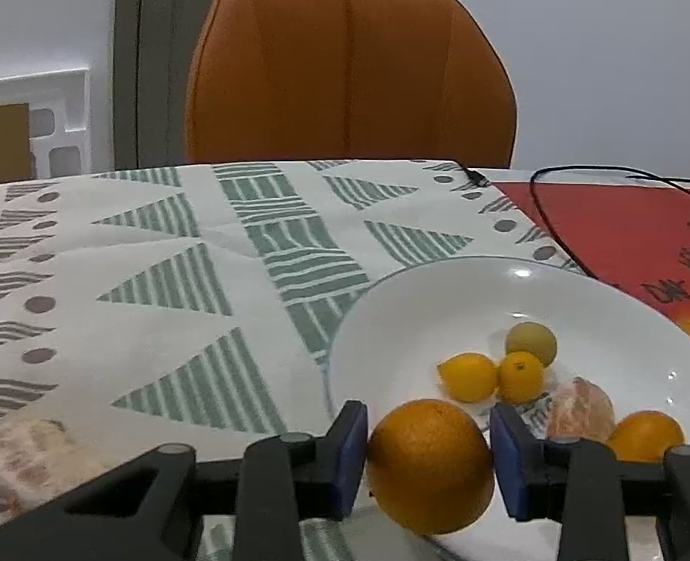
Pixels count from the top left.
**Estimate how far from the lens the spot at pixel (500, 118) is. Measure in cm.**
75.2 cm.

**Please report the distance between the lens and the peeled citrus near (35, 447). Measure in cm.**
19.5 cm.

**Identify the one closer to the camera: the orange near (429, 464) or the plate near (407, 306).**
The orange.

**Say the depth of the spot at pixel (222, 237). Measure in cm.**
35.4 cm.

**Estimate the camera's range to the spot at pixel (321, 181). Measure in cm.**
44.7 cm.

